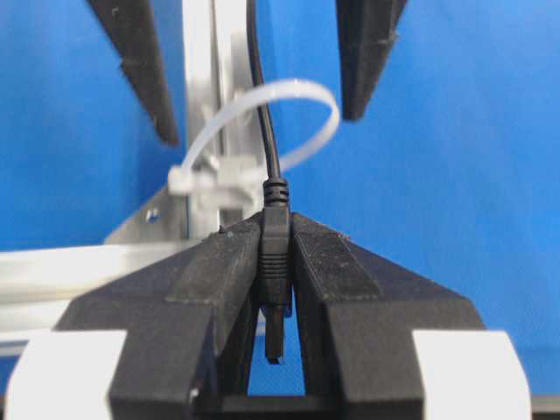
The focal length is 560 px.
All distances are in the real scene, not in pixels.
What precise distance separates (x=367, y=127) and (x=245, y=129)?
2.53 inches

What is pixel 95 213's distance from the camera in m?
0.21

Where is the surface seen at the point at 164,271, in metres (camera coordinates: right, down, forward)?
(-0.018, 0.011, 0.093)

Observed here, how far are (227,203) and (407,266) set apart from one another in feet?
0.25

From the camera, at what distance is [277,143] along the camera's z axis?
233 mm

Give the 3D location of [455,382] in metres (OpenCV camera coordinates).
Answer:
(0.021, 0.020, 0.062)

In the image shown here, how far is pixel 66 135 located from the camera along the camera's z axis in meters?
0.23

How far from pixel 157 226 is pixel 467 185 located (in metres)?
0.13

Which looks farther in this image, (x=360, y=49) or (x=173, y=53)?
(x=173, y=53)

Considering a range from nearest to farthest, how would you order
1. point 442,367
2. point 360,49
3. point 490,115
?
1. point 442,367
2. point 360,49
3. point 490,115

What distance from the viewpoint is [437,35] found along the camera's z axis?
26.3 cm

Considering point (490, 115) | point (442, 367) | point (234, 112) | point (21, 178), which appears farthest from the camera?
point (490, 115)

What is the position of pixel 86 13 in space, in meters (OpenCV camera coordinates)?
(-0.086, -0.090, 0.258)

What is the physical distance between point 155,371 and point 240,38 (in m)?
0.18

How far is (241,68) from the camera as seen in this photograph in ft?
0.70

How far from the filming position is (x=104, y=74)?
244mm

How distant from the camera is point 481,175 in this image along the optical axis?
0.23 metres

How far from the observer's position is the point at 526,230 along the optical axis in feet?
0.73

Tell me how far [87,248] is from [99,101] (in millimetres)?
84

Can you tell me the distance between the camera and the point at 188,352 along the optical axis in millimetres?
66

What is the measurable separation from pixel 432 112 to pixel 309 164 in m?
0.06

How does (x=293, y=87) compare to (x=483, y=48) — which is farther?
(x=483, y=48)

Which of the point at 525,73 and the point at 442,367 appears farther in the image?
the point at 525,73
